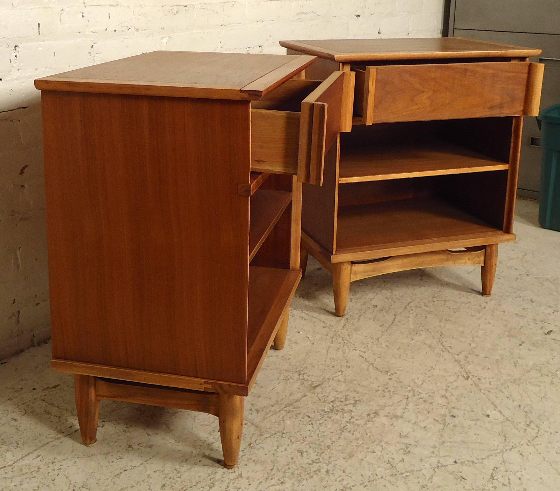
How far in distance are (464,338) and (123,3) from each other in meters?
1.45

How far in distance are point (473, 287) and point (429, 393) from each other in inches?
29.6

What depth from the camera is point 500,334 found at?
1934mm

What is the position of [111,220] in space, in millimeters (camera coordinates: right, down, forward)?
(-333, -49, 1227)

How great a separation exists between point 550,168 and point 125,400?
2.20 meters

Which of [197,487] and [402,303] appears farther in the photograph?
[402,303]

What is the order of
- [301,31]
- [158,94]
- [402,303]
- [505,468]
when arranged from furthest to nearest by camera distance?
1. [301,31]
2. [402,303]
3. [505,468]
4. [158,94]

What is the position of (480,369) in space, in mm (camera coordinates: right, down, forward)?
(563, 348, 1739)

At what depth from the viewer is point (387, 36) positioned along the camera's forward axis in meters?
2.94

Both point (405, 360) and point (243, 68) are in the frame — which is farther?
point (405, 360)

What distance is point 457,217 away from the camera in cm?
227

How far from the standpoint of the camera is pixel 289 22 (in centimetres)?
245

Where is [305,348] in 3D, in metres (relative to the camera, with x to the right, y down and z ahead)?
(0.07, 0.31, 1.85)

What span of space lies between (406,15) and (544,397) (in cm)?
207

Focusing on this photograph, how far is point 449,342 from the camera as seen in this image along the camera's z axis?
188 cm

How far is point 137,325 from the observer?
1.28 meters

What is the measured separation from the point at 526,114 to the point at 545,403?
91 centimetres

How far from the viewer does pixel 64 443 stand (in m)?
1.42

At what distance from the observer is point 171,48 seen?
2.04m

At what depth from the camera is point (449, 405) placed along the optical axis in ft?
5.17

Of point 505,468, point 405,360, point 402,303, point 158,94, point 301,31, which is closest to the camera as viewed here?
point 158,94

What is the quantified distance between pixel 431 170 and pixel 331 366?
704 millimetres

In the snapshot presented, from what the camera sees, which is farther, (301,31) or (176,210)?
(301,31)
